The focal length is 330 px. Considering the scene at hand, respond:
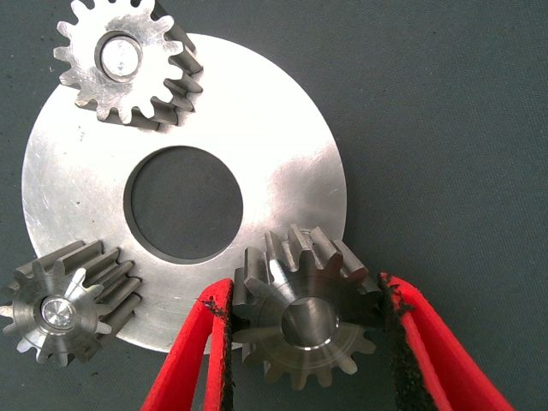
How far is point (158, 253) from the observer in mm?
147

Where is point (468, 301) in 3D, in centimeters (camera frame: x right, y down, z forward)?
(9.3, 5.0, 15.9)

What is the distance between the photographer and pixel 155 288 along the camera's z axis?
0.146 meters

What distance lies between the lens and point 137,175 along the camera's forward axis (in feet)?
0.473

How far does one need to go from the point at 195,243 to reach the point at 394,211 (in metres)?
0.092

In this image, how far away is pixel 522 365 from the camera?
164 millimetres

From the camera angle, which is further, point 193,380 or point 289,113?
point 289,113

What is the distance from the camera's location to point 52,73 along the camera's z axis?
0.137 metres

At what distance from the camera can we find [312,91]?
0.461 ft

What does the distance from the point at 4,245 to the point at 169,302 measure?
78 mm

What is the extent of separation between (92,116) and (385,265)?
14.4 centimetres

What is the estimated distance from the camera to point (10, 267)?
148 mm

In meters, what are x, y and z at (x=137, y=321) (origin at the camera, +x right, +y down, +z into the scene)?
(-0.064, 0.055, 0.148)

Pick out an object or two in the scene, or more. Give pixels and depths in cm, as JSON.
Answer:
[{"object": "silver disc", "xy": [282, 171], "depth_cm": 14.1}, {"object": "smaller gear", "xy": [304, 321], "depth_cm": 9.1}]

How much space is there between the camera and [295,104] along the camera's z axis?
136 millimetres

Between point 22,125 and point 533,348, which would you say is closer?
point 22,125

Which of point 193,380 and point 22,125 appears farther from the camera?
point 22,125

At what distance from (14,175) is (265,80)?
115mm
